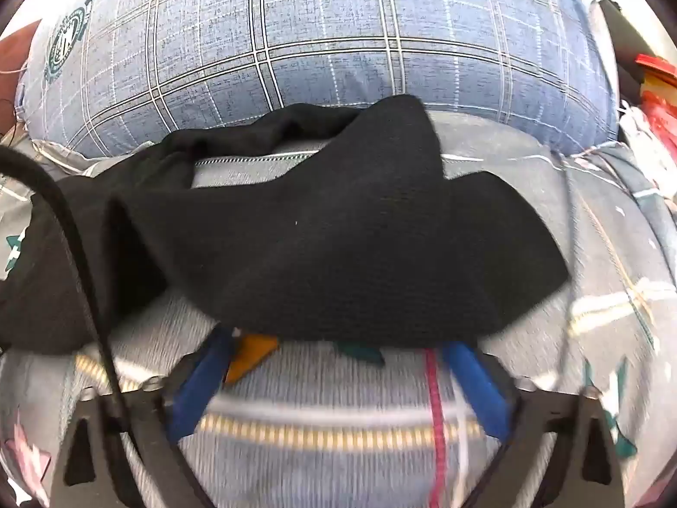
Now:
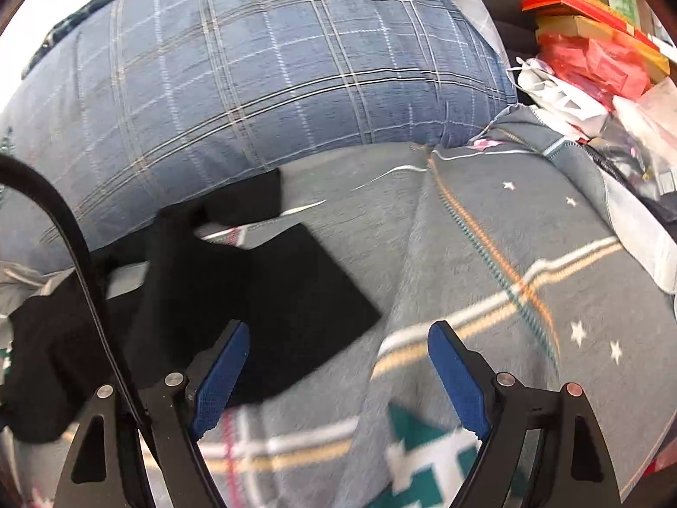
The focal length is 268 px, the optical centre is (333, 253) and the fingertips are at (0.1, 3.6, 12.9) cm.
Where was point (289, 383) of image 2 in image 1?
[513, 317]
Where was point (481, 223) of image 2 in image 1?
[609, 234]
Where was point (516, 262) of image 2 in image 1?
[631, 273]
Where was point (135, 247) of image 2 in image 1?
[238, 139]
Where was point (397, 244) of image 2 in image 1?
[559, 224]
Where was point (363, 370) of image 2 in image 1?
[556, 327]
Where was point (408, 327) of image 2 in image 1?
[588, 296]
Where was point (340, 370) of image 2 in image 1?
[543, 322]
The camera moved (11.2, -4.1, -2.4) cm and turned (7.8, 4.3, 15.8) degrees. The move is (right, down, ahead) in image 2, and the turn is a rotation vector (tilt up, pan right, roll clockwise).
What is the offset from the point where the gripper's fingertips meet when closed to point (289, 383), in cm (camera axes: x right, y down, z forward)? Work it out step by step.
In image 1: (513, 317)
Lens distortion: too large to triangulate
Depth ≈ 13.8 cm
Right of the camera ≈ -2.5 cm
Down from the camera ≈ 7.4 cm
Offset = (right, down, depth) - fingertips = (-2.5, 7.4, 13.8) - (0.1, 3.6, 12.9) = (-2.6, 3.8, 0.9) cm
Would closing now pinch that exact spot? no
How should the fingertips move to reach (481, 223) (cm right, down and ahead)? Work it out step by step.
In image 1: (609, 234)
Lens distortion: too large to triangulate
Depth ≈ 19.6 cm
Right of the camera ≈ 12.3 cm
Down from the camera ≈ -2.5 cm
Offset = (right, down, depth) - fingertips = (12.3, -2.5, 19.6) - (0.1, 3.6, 12.9) = (12.2, -6.1, 6.7) cm
Would closing now pinch that exact spot? no
